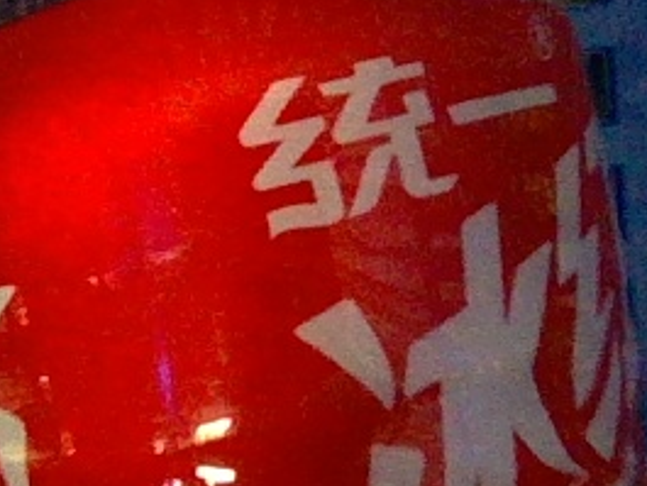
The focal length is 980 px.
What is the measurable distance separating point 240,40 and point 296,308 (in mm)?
18

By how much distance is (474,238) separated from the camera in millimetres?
66

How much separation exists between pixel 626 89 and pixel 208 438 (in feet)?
0.280

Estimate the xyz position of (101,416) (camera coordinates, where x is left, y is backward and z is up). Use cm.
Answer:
(1.5, -6.6, -1.2)

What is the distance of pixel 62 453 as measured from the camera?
0.068m

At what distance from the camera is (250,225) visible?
2.49 inches

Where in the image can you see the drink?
(277, 413)

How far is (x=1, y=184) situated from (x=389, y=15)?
0.029 m

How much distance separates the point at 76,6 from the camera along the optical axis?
6.8 cm

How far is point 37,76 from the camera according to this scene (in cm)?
6.7

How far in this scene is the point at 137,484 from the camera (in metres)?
0.066

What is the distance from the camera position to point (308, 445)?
0.064m

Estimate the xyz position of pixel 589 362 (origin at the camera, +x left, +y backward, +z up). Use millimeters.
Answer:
(-20, -72, -9)

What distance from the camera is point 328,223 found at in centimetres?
6.4
